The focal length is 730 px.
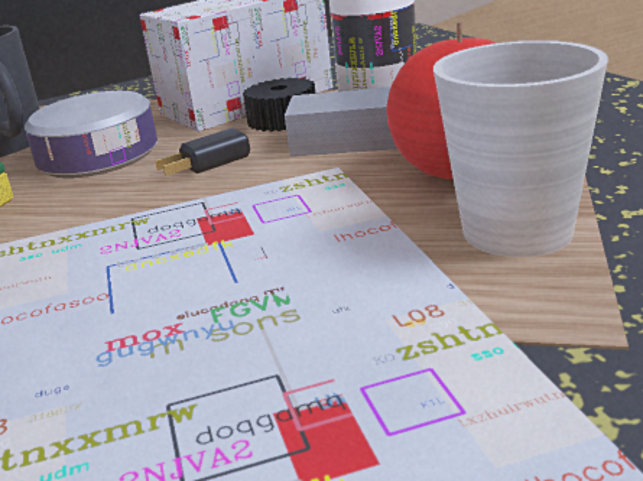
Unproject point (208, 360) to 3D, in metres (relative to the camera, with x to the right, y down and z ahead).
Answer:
(-0.043, 0.045, 0.278)

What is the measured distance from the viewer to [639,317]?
279mm

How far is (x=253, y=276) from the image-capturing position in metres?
0.330

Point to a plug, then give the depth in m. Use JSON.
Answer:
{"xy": [207, 152], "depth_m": 0.442}

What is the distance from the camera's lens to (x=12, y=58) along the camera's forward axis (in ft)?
1.677

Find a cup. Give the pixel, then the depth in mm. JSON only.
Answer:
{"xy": [519, 139], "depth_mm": 289}

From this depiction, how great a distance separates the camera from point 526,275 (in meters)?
0.309

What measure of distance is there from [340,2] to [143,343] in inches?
10.54

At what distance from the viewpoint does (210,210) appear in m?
0.399

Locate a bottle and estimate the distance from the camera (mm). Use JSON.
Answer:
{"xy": [370, 10], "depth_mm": 453}

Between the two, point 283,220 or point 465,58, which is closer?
point 465,58

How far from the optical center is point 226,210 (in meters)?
0.396

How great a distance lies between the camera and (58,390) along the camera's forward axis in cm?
27.0

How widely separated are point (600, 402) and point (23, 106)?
44.5cm

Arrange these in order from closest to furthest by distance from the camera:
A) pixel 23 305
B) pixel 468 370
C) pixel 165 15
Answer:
pixel 468 370 < pixel 23 305 < pixel 165 15

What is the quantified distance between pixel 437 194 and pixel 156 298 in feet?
0.510

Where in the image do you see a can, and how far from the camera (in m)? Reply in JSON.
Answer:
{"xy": [91, 133], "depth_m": 0.450}

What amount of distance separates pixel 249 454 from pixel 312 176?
218 millimetres

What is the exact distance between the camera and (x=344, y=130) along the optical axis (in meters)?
0.446

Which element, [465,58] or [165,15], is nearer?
[465,58]

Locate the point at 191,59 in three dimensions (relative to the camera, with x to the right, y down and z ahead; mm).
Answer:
(-90, -125, 498)
